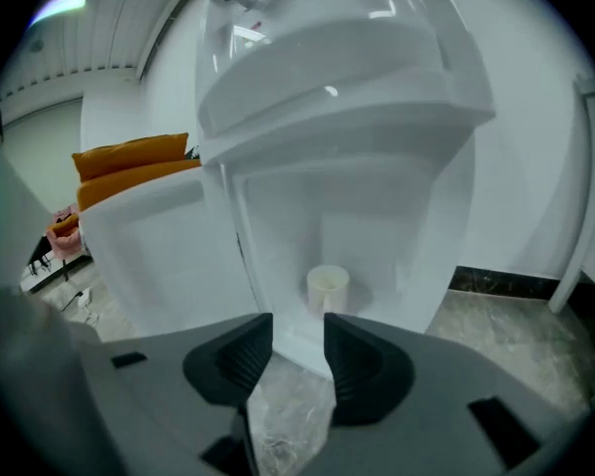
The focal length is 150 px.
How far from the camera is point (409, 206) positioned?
0.222m

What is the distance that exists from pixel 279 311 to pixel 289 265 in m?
0.109

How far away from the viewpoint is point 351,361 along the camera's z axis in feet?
0.223

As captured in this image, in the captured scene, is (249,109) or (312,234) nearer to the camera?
(249,109)

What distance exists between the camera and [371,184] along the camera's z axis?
0.250m

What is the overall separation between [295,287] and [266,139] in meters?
0.305

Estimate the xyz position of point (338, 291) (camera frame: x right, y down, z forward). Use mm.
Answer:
(76, 99, 265)

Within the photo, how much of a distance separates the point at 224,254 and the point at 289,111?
0.747 ft

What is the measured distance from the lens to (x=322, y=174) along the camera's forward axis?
0.281 m

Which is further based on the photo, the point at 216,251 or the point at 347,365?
the point at 216,251

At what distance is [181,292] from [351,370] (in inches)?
12.43

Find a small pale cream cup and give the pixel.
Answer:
(327, 286)

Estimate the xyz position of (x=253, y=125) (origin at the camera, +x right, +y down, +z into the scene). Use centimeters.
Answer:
(-3.7, -9.5, 10.7)

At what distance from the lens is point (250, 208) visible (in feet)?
0.729

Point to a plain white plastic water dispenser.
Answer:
(372,146)

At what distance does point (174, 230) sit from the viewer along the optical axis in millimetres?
216

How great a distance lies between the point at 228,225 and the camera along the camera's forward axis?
22.6 cm

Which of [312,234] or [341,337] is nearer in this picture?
[341,337]

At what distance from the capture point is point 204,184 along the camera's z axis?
0.196 meters
